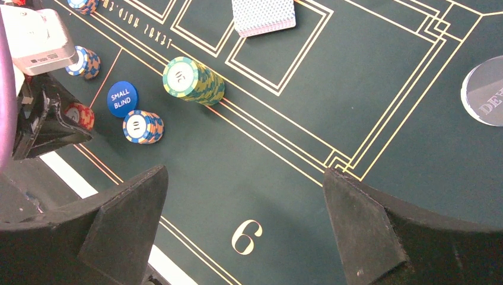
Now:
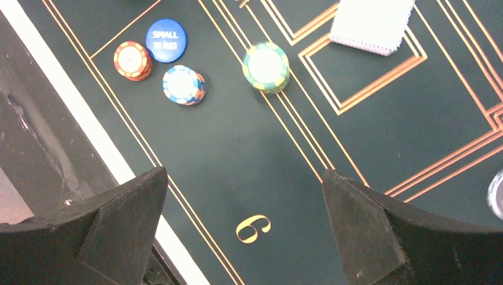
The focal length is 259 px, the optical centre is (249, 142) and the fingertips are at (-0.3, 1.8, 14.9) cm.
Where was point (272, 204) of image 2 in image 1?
[256, 205]
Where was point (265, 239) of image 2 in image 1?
[262, 244]
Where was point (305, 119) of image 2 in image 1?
[254, 113]
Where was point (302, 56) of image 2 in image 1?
[228, 61]
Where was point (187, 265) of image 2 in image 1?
out of view
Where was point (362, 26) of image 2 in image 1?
[257, 12]
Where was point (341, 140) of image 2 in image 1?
[292, 118]
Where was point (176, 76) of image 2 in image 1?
[131, 121]
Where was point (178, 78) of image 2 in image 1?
[133, 121]
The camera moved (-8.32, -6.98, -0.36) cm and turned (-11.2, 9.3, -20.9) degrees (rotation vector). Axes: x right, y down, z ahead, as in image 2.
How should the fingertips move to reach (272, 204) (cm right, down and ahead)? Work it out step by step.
Same point in image 1: (256, 205)
Lens distortion: small
With the camera's turn undone = (256, 205) rotated by (11.2, -9.3, 20.9) degrees = (201, 145)
Shift in x = 201 - 272 = -71 px
Pixels from centre = 201 - 249 = -48 px
Depth = (focal length × move right - pixels from centre × move ahead) / shift = (259 × (-8.32) - (-48) × (-0.36)) / (-71) = (-2154.88 - 17.28) / (-71) = -2172.16 / (-71) = 30.6 cm
Right of the camera = (x - centre x) × depth / focal length = (272 - 249) × 30.6 / 259 = 2.7 cm
Down from the camera = (y - centre y) × depth / focal length = (204 - 142) × 30.6 / 259 = 7.3 cm
Offset = (right, down, depth) - fingertips = (2.7, 7.3, 30.6) - (-0.3, 1.8, 14.9) = (3.0, 5.5, 15.7) cm
Between the fingers? no
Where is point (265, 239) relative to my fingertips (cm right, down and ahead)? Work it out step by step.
Same point in image 1: (262, 244)
Lens distortion: small
With the camera's turn undone = (262, 244) rotated by (11.2, -9.3, 20.9) degrees = (194, 182)
Shift in x = 194 - 265 = -71 px
Pixels from centre = 194 - 249 = -55 px
Depth = (focal length × move right - pixels from centre × move ahead) / shift = (259 × (-8.32) - (-55) × (-0.36)) / (-71) = (-2154.88 - 19.8) / (-71) = -2174.68 / (-71) = 30.6 cm
Right of the camera = (x - centre x) × depth / focal length = (265 - 249) × 30.6 / 259 = 1.9 cm
Down from the camera = (y - centre y) × depth / focal length = (239 - 142) × 30.6 / 259 = 11.5 cm
Offset = (right, down, depth) - fingertips = (1.9, 11.5, 30.6) - (-0.3, 1.8, 14.9) = (2.2, 9.7, 15.7) cm
Between the fingers? no
